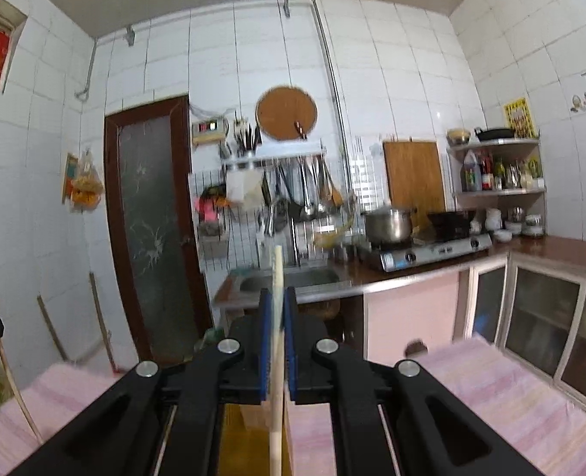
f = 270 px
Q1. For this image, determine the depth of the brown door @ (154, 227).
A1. 1.52 metres.

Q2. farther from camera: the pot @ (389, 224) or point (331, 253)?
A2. Point (331, 253).

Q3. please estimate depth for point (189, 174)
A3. 1.47 metres.

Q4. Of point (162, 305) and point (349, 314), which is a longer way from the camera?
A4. Point (162, 305).

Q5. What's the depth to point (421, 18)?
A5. 1.49 metres.

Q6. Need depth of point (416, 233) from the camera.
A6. 1.46 metres.

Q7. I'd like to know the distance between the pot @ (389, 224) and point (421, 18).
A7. 1.94 metres.

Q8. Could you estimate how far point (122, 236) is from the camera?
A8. 1.49 metres.

